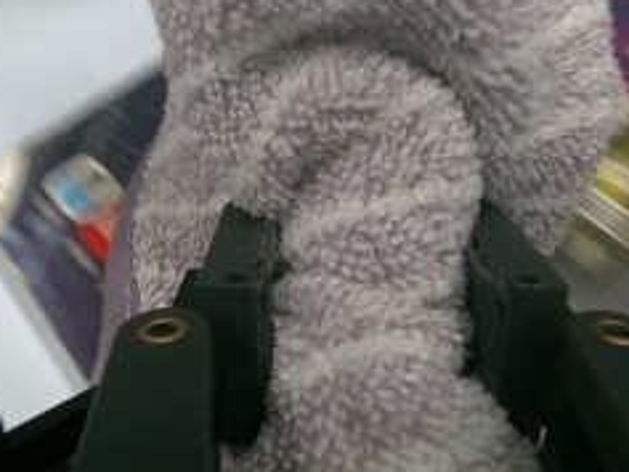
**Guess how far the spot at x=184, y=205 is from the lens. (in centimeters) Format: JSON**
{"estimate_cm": 9.2}

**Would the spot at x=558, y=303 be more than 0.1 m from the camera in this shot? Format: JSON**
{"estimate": false}

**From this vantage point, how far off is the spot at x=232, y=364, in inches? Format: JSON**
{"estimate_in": 2.9}

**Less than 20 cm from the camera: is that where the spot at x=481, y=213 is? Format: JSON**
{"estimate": true}

